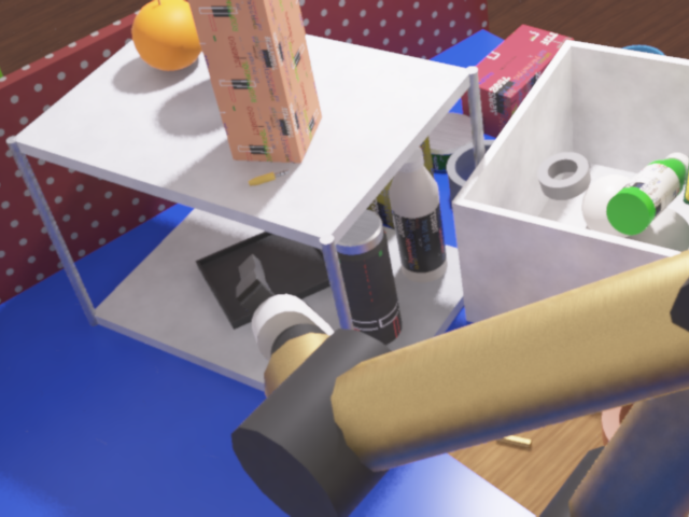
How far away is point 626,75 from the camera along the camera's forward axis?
1248 millimetres

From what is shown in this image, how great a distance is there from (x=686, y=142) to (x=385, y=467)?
0.739 meters

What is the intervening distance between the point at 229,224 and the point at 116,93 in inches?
10.61

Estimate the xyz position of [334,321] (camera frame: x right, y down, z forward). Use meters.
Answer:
(-0.011, 0.069, 1.218)

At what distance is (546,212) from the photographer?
1309 mm

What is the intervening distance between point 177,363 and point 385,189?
31.3cm

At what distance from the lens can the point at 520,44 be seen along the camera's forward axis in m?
1.447

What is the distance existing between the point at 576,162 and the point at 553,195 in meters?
0.043

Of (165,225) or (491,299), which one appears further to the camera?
(165,225)

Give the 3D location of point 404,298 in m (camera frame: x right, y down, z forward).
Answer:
(0.066, 0.045, 1.226)

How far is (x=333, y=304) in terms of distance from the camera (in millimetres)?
1238

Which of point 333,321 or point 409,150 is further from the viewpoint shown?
point 333,321

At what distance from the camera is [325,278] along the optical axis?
126.6cm

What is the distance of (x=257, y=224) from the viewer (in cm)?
97.6

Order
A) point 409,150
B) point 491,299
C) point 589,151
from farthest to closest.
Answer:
point 589,151 > point 491,299 > point 409,150

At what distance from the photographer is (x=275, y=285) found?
127.0cm

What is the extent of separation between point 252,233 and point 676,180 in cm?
51.2

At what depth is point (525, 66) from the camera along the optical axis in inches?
55.50

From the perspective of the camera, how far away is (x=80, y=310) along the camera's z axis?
4.325 ft

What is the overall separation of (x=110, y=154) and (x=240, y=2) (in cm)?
24.3

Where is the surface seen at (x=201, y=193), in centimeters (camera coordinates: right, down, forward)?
(-12.9, -5.9, 100.6)

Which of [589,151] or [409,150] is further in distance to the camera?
[589,151]

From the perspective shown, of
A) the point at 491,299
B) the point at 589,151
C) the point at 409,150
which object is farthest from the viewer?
the point at 589,151
